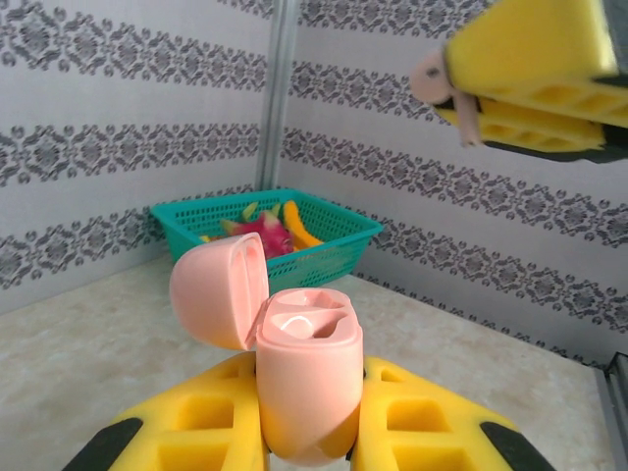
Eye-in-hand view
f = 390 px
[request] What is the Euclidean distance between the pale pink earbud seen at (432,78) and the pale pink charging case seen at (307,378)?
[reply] 0.099 m
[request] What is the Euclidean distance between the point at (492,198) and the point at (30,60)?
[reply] 0.695 m
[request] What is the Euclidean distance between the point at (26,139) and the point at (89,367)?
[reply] 0.281 m
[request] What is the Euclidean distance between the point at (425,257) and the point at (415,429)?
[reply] 0.722 m
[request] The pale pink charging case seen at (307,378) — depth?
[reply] 0.065 m
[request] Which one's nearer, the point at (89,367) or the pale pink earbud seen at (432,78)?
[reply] The pale pink earbud seen at (432,78)
